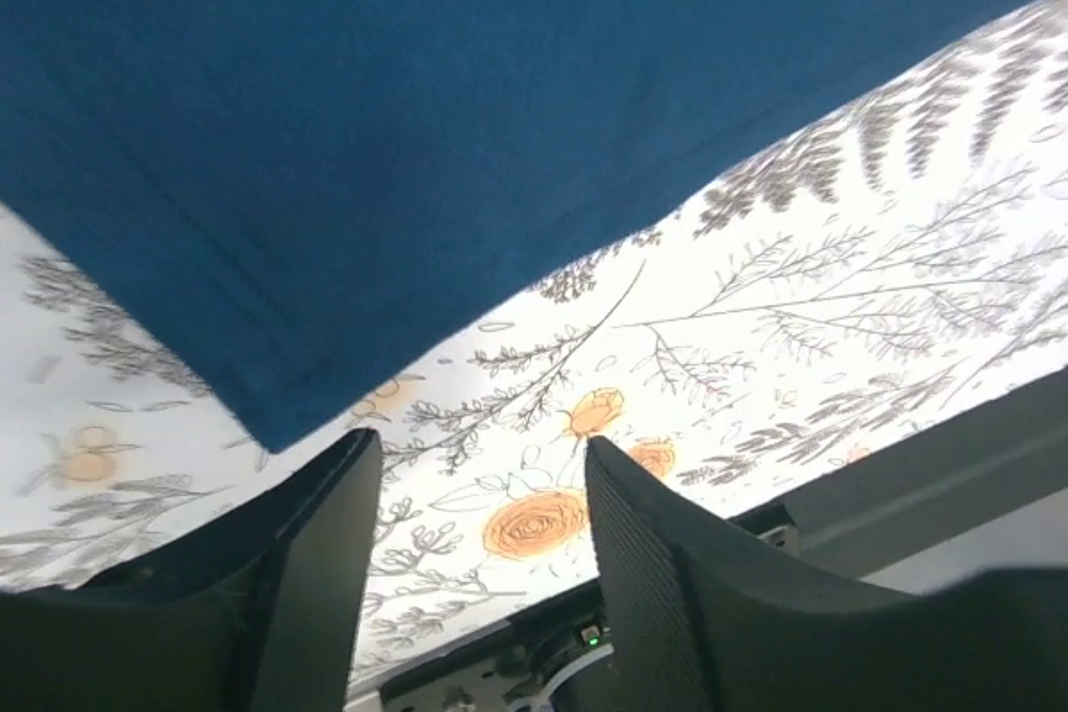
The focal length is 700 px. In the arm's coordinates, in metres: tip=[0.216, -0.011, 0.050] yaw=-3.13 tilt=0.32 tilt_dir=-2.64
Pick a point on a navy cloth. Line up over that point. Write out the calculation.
Navy cloth: at (312, 141)
Where the gripper would land: (440, 346)
Error right in the picture ≈ -0.023 m
Error up in the picture ≈ 0.055 m
Picture right, in the arm's axes = (cos(yaw), sin(yaw)) = (cos(-3.13), sin(-3.13)) = (-1.000, -0.012)
Picture up, in the arm's axes = (-sin(yaw), cos(yaw)) = (0.012, -1.000)
Move = error right · picture right + error up · picture up = -0.023 · (-1.000, -0.012) + 0.055 · (0.012, -1.000) = (0.024, -0.055) m
Goal = tip + move = (0.216, -0.011) + (0.024, -0.055) = (0.240, -0.066) m
Distance to move = √(0.024² + (-0.055)²) = 0.060 m
Lined up before moving (within 0.02 m)? 0.060 ≥ 0.02, so no
